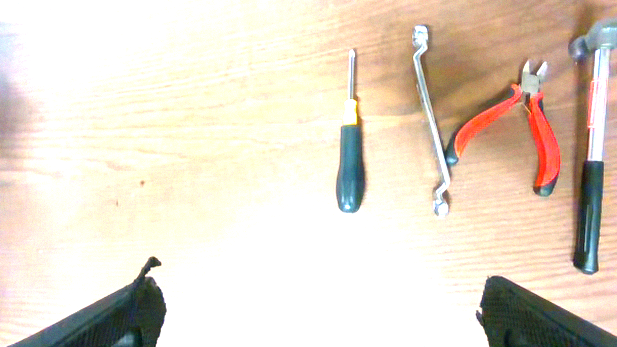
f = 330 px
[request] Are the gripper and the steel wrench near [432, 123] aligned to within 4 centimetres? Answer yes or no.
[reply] No
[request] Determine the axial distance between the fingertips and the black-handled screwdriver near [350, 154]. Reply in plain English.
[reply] Only counting the approach direction, the black-handled screwdriver near [350, 154] is forward of the fingertip plane by 19.8 centimetres.
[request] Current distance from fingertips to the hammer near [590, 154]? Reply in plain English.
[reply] From the fingertips, the distance to the hammer near [590, 154] comes to 24.9 centimetres.
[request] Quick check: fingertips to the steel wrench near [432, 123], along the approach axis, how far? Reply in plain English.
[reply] Measured along the approach axis, the fingertips are short of the steel wrench near [432, 123] by 20.5 centimetres.
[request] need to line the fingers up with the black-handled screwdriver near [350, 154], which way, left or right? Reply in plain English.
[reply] Aligning the TCP with the black-handled screwdriver near [350, 154] requires a shift to the right.
